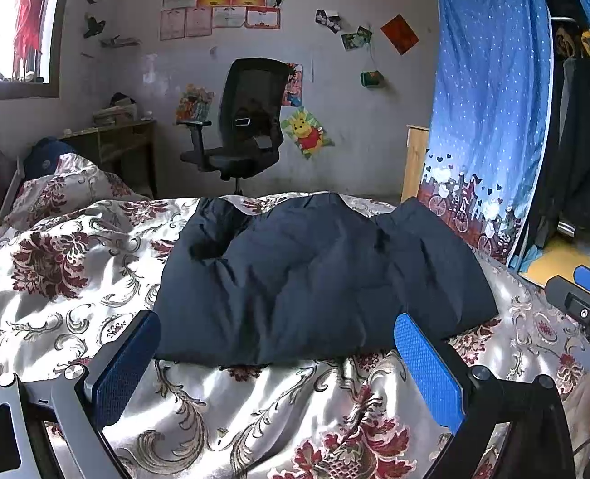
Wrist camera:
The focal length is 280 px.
- Quick one: depth of the flowery blanket located at (60,325)?
- 275 mm
- Give me the range from the camera to the point at (392,183).
- 2491 mm
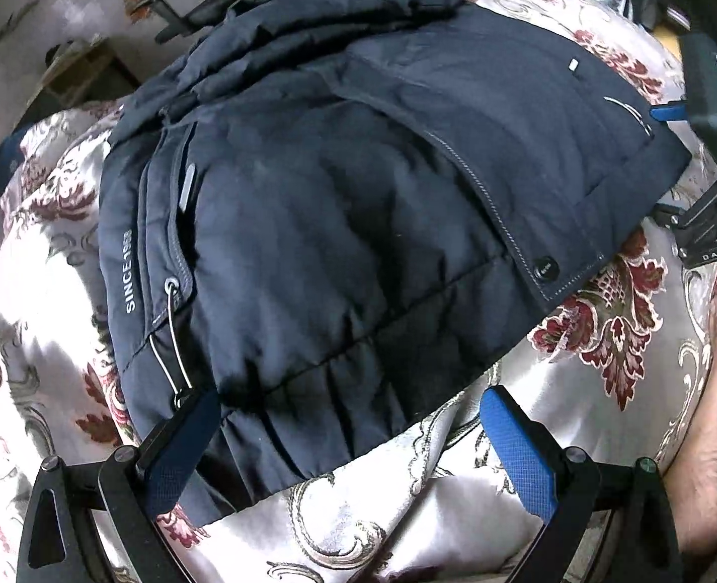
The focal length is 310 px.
- Quick one: depth of the floral satin bedspread located at (360,522)?
- 111 mm
- Give me the range from the camera to the point at (388,264).
- 115 mm
